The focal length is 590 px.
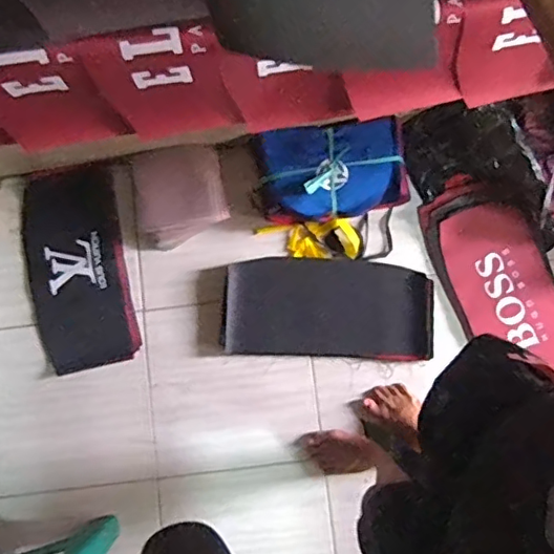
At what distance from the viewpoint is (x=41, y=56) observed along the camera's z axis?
77.5 centimetres

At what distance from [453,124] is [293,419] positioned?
76.1 cm

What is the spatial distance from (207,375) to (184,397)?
0.247 ft

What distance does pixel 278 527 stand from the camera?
53.27 inches

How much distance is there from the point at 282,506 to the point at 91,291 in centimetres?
67.7

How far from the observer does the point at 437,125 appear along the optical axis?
1300mm

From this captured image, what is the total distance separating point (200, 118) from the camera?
0.930m

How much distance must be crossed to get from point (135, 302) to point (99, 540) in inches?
20.68

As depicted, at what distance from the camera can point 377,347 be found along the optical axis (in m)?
1.375

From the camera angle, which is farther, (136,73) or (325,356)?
(325,356)

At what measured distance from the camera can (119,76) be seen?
0.823 metres

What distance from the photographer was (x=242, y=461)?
4.542ft

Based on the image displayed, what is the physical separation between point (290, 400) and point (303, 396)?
33 mm

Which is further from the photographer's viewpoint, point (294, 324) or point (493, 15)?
point (294, 324)

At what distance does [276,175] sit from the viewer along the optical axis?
4.409 feet

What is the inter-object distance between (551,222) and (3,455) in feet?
4.415

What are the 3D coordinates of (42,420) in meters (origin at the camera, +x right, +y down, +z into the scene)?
(-0.540, 0.331, 1.413)

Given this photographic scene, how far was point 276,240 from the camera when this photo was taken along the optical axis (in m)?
1.403

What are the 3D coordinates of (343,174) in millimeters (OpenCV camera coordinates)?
(156, -235, 1335)

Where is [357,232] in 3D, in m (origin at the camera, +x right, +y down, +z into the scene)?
(0.195, -0.107, 1.394)
